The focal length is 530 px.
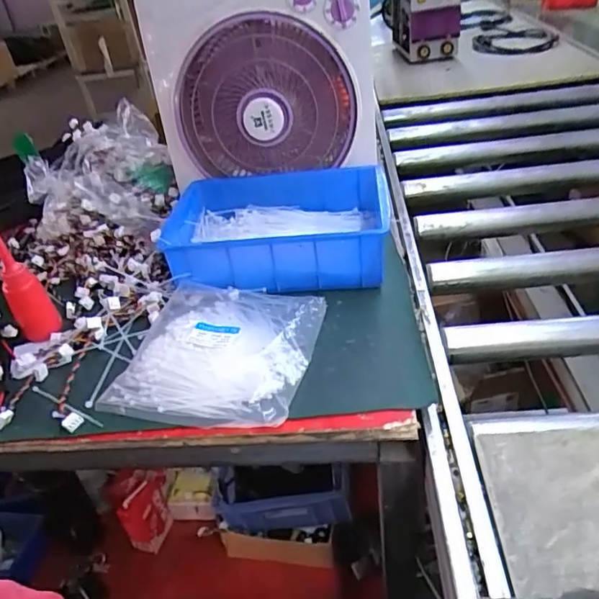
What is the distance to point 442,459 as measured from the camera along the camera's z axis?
1.642 ft

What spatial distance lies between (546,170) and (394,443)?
2.316ft

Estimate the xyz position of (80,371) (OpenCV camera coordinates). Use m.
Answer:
(-0.257, 0.084, 0.620)

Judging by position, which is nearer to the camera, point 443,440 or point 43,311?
point 443,440

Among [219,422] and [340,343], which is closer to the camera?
[219,422]

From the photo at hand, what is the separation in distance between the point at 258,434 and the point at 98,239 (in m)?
0.430

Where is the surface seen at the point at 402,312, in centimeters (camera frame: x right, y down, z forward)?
(12.5, 1.6, 64.0)

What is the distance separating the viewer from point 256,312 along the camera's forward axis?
0.648 m

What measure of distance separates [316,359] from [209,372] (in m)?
0.118

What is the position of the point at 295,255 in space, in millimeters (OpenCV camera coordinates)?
(-5, -54, 644)

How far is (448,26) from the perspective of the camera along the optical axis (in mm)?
1597

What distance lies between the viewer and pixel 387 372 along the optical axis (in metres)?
0.557

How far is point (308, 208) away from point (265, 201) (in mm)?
67

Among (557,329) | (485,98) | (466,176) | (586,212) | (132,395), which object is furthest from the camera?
(485,98)

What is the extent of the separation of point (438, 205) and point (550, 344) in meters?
0.447

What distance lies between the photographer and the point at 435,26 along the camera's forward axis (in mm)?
1628

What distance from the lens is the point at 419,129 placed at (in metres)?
1.251

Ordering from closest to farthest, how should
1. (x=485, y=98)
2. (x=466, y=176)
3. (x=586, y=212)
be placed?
(x=586, y=212) → (x=466, y=176) → (x=485, y=98)

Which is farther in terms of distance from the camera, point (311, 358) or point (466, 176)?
point (466, 176)

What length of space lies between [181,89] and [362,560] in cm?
76.8

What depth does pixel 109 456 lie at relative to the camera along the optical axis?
54.5 centimetres

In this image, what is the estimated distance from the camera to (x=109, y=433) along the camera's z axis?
538mm

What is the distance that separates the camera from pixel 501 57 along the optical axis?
1667mm
